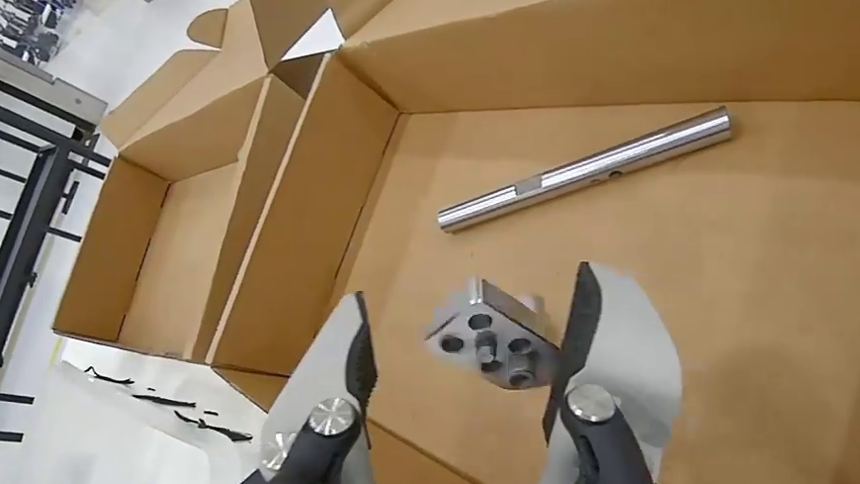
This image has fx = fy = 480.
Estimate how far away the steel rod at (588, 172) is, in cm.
24.2
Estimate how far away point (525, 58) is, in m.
0.247
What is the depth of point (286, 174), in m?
0.290
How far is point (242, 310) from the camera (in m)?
0.288
